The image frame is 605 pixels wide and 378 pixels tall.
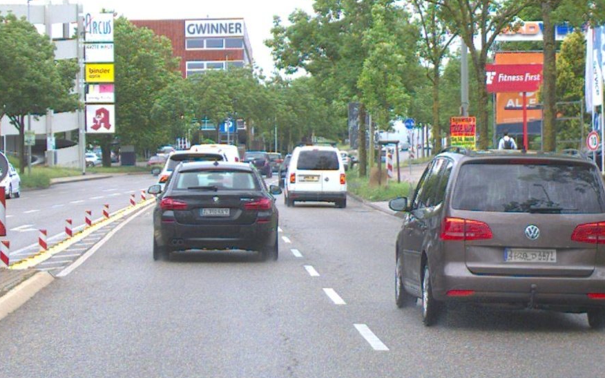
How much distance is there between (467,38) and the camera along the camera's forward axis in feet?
194

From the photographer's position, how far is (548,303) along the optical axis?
20.2 m

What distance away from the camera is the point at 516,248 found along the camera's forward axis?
65.6ft

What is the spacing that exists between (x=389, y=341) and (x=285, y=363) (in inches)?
98.6

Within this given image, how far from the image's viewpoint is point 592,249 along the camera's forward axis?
20246 millimetres

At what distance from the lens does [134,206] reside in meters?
53.9

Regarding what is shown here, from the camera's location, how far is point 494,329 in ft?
71.1

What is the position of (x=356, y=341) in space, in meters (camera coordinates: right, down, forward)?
(0.44, 1.26, 19.66)

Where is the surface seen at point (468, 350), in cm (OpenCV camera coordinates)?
(134, 129, 1905)

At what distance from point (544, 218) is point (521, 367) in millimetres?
2909

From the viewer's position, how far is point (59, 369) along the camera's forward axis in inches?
670

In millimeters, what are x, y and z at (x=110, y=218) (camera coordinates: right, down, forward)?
(-3905, 588, 48059)

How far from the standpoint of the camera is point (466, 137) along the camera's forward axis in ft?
196

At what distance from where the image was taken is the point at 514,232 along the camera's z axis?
66.5ft
